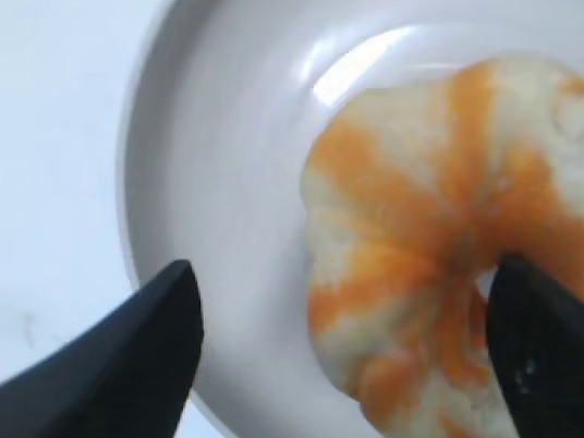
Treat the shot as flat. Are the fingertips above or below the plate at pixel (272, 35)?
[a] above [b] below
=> [b]
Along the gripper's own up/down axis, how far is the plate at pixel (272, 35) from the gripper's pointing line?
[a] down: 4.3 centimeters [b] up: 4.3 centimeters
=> [b]
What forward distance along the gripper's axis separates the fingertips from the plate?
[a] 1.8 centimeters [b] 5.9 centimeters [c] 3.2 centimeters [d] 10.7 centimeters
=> [d]
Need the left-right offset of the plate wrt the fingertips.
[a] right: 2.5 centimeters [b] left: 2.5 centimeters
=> [b]
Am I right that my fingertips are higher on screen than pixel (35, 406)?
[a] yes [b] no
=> [a]
